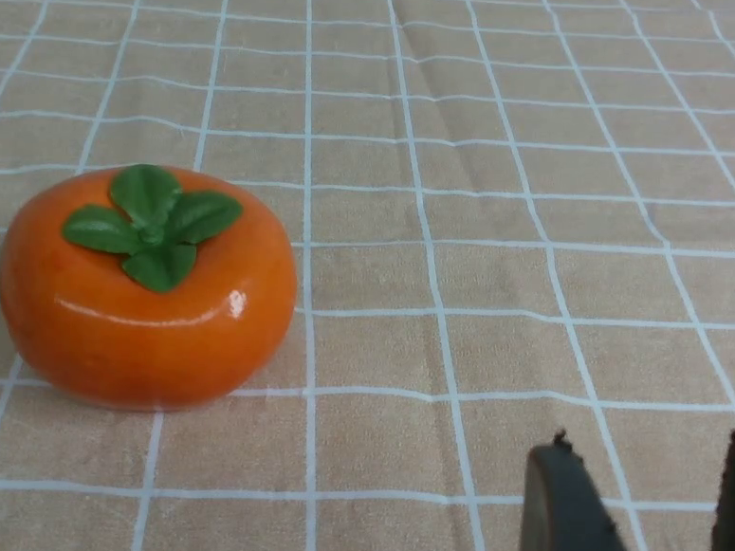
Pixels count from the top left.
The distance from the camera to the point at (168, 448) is 25.7 centimeters.
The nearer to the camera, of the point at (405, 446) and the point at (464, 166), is the point at (405, 446).
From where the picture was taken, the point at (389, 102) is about 42.6 centimeters away.
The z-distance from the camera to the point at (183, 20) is 47.4 centimeters.
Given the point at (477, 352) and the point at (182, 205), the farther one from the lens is the point at (477, 352).
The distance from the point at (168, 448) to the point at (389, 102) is 22.9 centimeters.
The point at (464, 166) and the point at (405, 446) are 16.2 centimeters apart.
